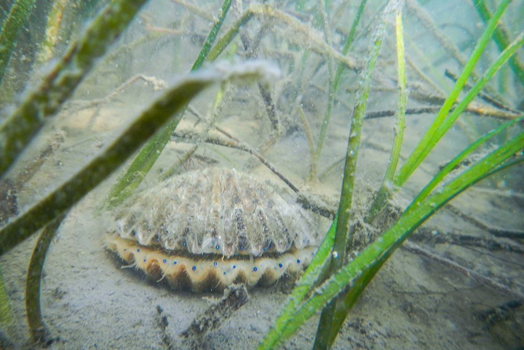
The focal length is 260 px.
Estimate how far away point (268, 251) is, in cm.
7.8
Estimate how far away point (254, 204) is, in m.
0.081
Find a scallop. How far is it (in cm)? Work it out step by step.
Location: (214, 232)
Endpoints: (110, 230), (318, 233)
Size in the image = √((318 − 110)² + (233 − 230)²) = 208 px
Real size ≈ 6.2 cm
Depth = focal length × real size ÷ size in the image = 260 × 6.2 ÷ 208 = 7.8 cm
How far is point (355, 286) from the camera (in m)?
0.055
